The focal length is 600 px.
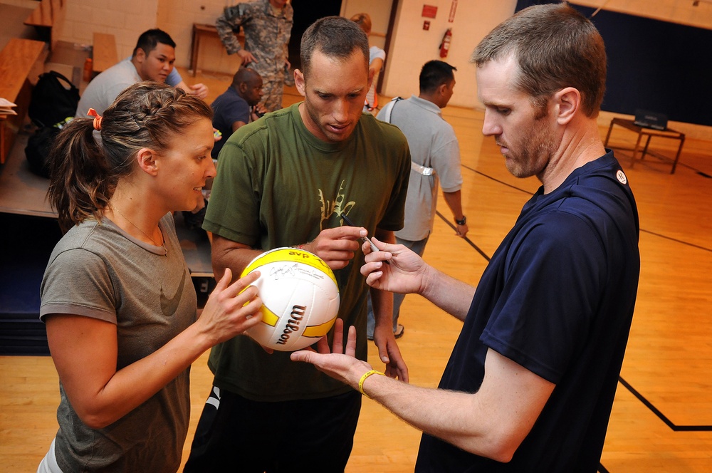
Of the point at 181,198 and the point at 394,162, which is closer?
the point at 181,198

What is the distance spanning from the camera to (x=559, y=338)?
4.01ft

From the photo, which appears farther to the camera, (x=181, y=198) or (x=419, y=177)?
(x=419, y=177)

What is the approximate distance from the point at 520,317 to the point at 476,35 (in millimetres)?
13343

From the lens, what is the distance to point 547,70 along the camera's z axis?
1.31 meters

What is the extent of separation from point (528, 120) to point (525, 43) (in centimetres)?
17

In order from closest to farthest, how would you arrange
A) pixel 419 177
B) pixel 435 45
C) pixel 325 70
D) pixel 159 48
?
pixel 325 70 → pixel 419 177 → pixel 159 48 → pixel 435 45

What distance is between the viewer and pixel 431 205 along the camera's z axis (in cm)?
414

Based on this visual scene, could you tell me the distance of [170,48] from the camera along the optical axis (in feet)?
16.3

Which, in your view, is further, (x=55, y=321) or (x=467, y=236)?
(x=467, y=236)

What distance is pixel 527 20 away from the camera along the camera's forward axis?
4.44ft

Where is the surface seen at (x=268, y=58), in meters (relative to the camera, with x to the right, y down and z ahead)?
(-0.97, -1.98, 6.66)

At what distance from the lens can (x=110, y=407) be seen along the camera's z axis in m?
1.49

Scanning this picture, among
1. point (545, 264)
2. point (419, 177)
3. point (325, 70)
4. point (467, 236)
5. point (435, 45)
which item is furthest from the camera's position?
point (435, 45)

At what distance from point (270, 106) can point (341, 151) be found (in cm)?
512

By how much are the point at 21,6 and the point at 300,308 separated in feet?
33.7

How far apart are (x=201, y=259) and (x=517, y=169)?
10.5ft

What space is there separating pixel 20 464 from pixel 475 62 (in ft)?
8.65

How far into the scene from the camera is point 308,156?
6.68 feet

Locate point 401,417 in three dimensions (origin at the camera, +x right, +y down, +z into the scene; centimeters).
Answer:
(11, 43, 143)

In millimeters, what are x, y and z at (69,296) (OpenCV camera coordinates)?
(-673, 141, 1412)

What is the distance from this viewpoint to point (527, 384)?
124 cm

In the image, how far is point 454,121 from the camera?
12.5 m
